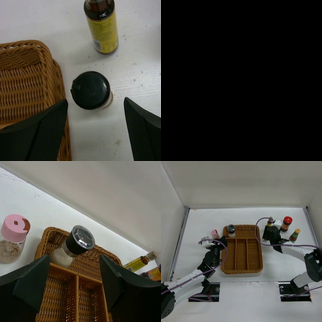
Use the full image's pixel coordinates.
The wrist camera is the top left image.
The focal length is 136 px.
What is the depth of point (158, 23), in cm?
25.1
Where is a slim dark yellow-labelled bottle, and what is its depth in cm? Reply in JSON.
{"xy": [101, 26], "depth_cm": 16.8}
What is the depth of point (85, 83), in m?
0.142
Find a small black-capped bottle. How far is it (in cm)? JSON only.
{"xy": [91, 90], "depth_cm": 13.9}
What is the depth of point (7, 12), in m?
0.304
